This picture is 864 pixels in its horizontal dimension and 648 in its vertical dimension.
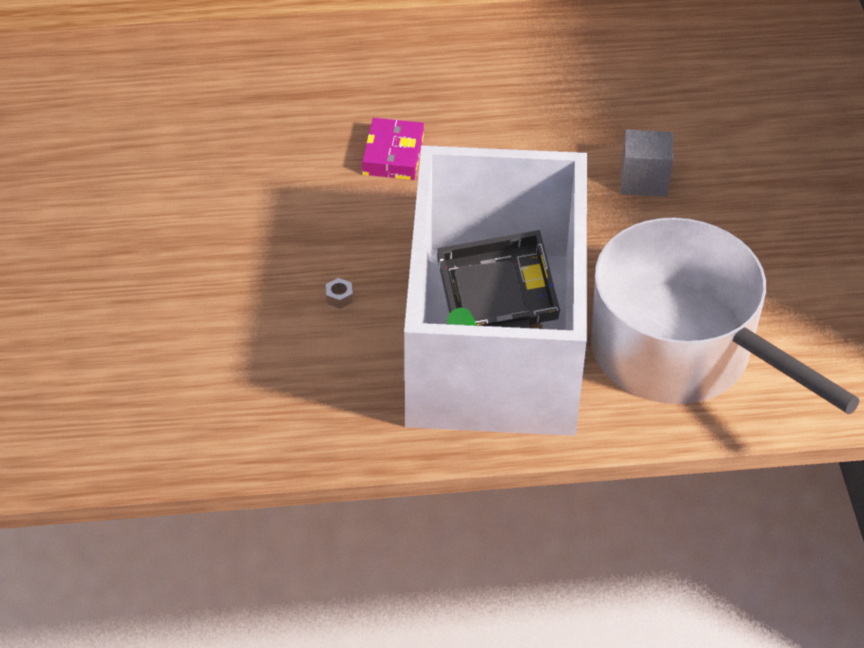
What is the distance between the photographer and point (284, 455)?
80.73 inches

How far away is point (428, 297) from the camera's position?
7.254 feet

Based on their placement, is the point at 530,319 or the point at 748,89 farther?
the point at 748,89

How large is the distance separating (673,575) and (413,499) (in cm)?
42.6

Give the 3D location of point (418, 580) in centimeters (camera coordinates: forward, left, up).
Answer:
(272.4, 2.0, -39.5)

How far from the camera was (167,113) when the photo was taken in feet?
7.992

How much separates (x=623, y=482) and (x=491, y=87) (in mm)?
730

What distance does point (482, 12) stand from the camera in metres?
2.586

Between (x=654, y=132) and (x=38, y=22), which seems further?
(x=38, y=22)

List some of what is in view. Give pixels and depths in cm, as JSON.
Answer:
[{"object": "box", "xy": [392, 148], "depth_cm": 235.6}, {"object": "pot", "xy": [686, 303], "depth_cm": 220.5}]

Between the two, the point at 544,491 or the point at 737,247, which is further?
the point at 544,491

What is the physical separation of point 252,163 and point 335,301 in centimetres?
28.5

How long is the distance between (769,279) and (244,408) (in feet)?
2.238

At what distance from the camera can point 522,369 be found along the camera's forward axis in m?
1.988

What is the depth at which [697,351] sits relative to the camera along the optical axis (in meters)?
2.029

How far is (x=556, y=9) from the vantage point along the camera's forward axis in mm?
2591

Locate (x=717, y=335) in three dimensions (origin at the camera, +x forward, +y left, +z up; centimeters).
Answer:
(217.1, -35.0, -1.4)

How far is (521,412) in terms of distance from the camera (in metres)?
2.046
